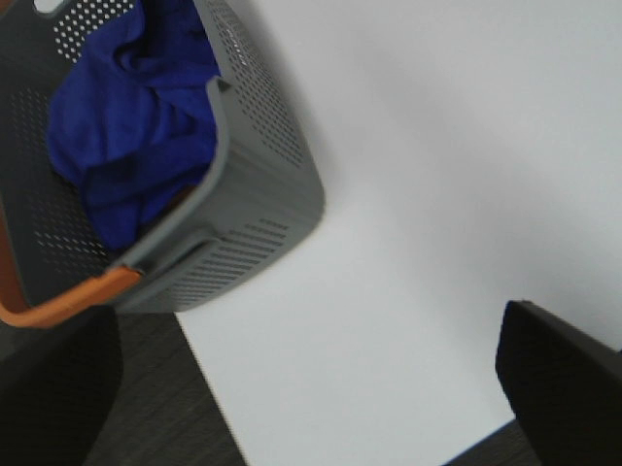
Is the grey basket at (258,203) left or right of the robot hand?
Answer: Confirmed: left.
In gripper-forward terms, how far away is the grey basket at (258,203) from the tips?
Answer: I'd say 25.3 centimetres.
